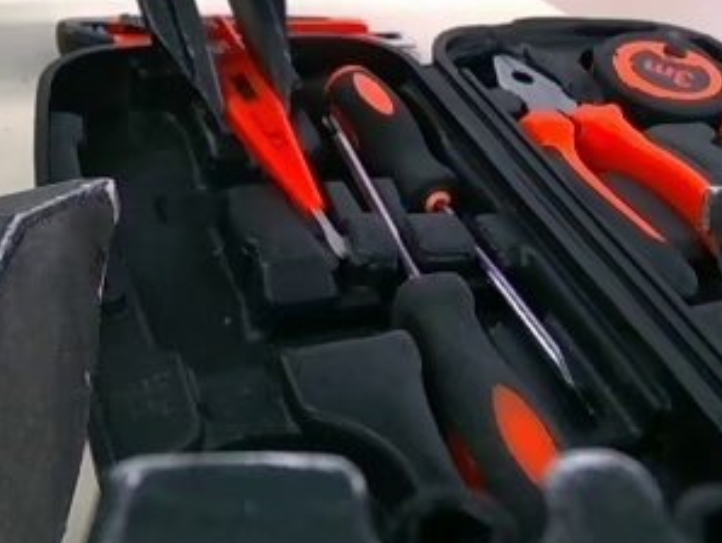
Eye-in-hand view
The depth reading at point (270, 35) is thirteen inches.
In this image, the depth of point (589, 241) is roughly eleven inches.
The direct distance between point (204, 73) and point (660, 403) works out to seven inches.
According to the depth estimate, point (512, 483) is eight inches from the camera.
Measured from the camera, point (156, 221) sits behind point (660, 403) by two inches.
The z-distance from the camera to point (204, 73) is twelve inches.
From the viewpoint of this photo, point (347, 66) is fourteen inches away.
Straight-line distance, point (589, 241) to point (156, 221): five inches.
